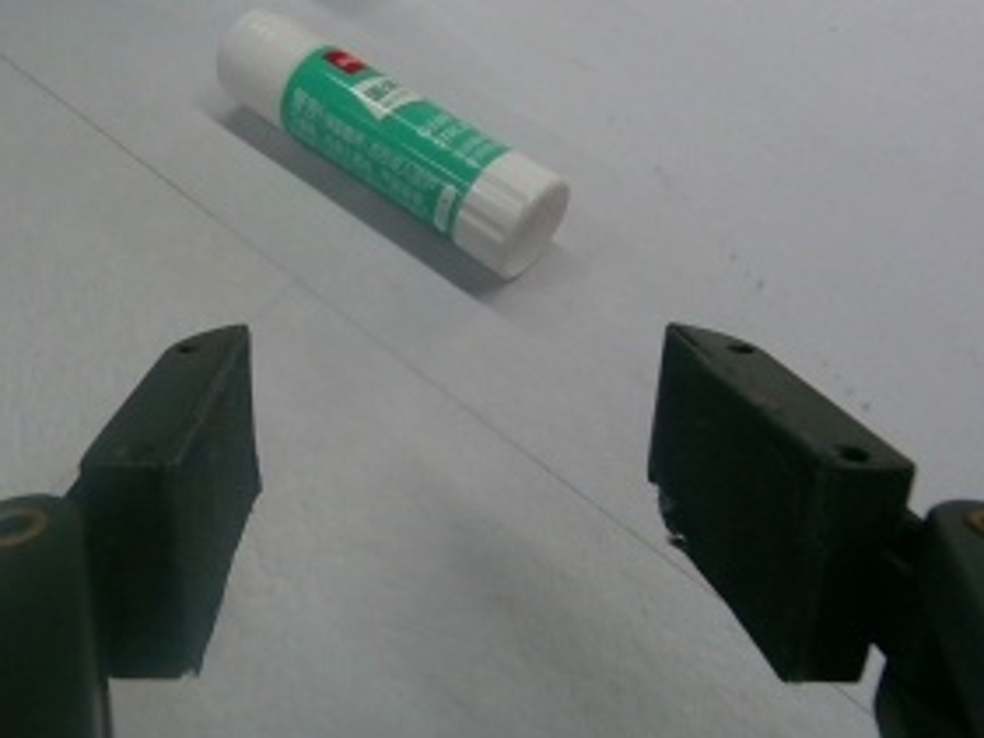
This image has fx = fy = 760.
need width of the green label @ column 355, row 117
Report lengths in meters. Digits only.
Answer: 0.023
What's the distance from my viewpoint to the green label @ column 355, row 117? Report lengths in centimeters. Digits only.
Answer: 17.8
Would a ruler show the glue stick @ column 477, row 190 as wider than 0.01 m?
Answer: yes
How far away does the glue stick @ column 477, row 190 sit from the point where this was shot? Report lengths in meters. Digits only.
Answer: 0.165
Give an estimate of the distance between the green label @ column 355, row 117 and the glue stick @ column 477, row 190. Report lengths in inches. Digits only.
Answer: 1.4
